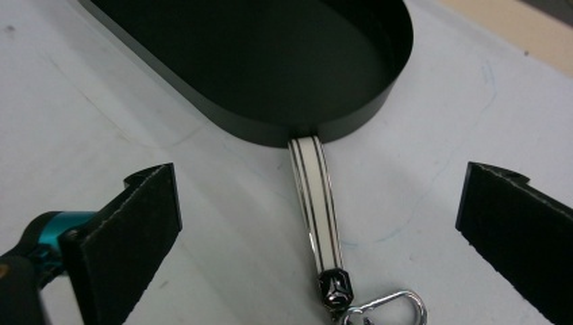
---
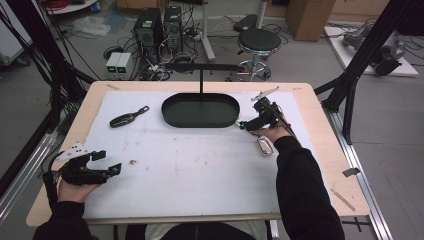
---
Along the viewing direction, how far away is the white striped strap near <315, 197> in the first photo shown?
15.9 centimeters

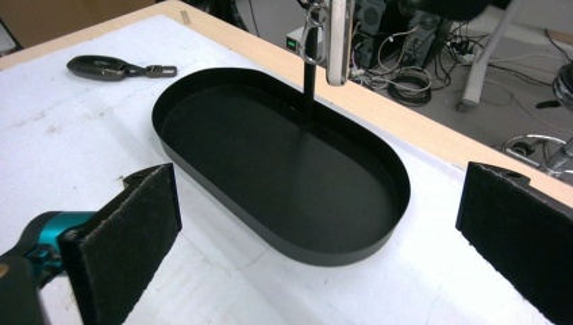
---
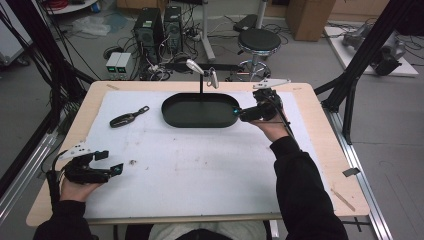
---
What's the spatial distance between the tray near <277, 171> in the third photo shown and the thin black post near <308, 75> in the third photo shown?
10.3 centimeters

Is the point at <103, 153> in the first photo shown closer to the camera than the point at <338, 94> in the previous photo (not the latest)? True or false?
true

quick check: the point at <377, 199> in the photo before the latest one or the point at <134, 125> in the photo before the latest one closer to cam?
the point at <377, 199> in the photo before the latest one

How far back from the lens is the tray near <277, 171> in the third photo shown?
30.8 centimeters

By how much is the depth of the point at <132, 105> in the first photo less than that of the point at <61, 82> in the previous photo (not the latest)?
21.4 centimeters

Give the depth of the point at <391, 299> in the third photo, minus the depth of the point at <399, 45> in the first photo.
3.1 centimeters

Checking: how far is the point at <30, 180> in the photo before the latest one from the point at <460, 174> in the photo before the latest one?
44.6 centimeters

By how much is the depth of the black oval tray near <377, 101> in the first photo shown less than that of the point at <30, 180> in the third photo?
12.5 centimeters

